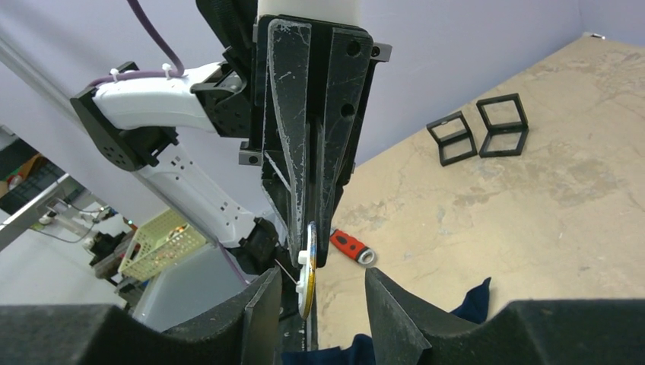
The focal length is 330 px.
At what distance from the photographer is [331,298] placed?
0.57 m

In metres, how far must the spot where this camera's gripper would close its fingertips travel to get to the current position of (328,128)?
0.07

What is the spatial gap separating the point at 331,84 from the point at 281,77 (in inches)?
1.04

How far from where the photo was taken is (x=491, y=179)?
21.82 inches

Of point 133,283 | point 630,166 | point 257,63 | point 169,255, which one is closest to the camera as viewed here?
point 257,63

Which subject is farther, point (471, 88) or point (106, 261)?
point (106, 261)

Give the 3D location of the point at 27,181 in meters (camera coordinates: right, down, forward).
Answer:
(-2.008, -0.035, 2.172)

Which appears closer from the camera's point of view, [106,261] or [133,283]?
[133,283]

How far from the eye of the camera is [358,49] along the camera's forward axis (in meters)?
0.17

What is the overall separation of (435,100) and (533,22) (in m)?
0.25

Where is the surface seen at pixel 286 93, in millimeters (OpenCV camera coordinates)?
(-22, -48, 171)

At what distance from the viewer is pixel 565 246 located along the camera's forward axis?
1.340ft

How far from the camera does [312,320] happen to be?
55.7 centimetres

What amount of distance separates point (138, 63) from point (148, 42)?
54 mm

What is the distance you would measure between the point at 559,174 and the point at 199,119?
0.50m

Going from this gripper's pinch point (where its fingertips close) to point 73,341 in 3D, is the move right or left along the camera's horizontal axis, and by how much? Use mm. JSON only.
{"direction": "left", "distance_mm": 22}

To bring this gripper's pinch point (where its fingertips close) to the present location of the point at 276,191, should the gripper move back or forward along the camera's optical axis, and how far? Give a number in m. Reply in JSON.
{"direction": "forward", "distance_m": 0.059}

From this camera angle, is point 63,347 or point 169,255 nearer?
point 63,347

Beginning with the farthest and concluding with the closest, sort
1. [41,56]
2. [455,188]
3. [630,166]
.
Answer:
[41,56]
[455,188]
[630,166]

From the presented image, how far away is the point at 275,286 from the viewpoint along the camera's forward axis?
0.386 feet

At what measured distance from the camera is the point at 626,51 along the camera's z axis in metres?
0.59

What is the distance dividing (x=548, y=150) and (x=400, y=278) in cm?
31.7

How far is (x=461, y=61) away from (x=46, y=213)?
1489 mm

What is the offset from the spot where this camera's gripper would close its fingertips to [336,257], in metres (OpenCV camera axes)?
(0.018, 0.101, 0.492)

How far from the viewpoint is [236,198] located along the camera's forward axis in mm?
916

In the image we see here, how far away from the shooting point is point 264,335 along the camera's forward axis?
0.10 metres

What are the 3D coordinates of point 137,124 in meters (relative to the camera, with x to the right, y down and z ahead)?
(-0.235, -0.077, 0.403)
